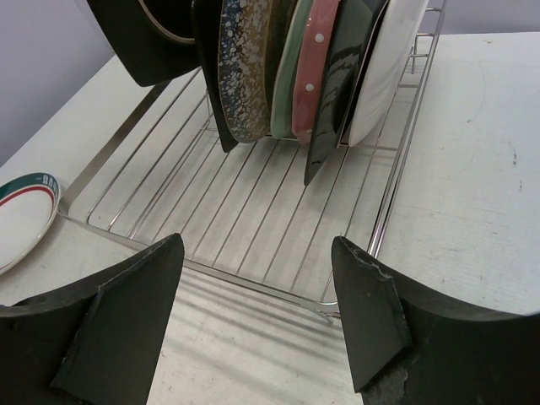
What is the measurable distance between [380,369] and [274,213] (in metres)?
0.306

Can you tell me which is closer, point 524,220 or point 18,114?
point 524,220

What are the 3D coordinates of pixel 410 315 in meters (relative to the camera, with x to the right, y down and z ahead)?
(0.030, 0.023, 0.070)

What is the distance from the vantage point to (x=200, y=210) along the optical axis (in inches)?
16.71

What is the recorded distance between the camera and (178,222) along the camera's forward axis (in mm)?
423

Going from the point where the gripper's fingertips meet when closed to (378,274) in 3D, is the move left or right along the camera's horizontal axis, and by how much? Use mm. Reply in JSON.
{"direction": "right", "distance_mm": 38}

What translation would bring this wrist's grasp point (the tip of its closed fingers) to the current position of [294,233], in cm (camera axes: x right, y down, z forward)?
(3.3, 1.2, 21.6)

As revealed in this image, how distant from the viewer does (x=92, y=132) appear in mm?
616

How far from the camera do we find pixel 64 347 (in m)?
0.063

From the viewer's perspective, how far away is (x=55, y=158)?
60.0 centimetres

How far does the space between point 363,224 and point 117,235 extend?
313 mm

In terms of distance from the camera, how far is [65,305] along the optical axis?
0.070m

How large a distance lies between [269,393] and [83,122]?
614 mm

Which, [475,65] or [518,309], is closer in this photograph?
[518,309]

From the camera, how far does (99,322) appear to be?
76 millimetres

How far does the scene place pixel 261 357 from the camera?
0.298 metres

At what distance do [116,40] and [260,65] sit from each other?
130 millimetres

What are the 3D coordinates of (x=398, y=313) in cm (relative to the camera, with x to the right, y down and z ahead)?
(2.9, 2.4, 7.5)

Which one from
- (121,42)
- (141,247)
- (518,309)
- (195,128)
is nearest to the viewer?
(518,309)

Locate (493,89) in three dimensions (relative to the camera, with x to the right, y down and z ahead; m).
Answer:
(0.274, -0.146, 0.401)

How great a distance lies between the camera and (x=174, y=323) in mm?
342

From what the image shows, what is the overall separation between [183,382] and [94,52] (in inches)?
32.26

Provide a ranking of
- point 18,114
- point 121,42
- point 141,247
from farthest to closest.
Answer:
point 18,114 > point 141,247 > point 121,42

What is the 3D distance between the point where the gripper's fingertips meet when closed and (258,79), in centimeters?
18.6

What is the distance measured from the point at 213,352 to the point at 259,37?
0.280 meters

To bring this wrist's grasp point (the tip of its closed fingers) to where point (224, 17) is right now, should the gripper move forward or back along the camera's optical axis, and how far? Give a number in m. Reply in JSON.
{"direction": "forward", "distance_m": 0.088}

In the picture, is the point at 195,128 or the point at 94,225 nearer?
the point at 94,225
